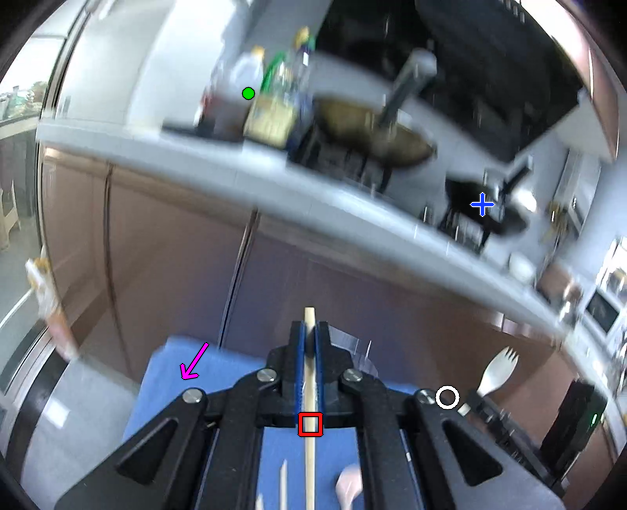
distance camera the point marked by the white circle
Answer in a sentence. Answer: The point marked by the white circle is at a depth of 56.9 cm.
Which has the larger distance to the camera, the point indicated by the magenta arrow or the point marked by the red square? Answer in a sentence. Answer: For the point indicated by the magenta arrow versus the point marked by the red square, the deeper object is the point indicated by the magenta arrow.
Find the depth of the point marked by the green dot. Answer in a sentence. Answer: From the lens, the point marked by the green dot is about 43.4 cm away.
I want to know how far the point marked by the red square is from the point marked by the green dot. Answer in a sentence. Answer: A straight line from the point marked by the red square to the point marked by the green dot would be 59.1 cm long.
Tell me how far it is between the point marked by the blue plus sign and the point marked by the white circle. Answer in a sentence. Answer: From the point marked by the blue plus sign to the point marked by the white circle it is 56.9 cm.
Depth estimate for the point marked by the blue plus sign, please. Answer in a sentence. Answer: The distance from the camera to the point marked by the blue plus sign is 48.6 cm.
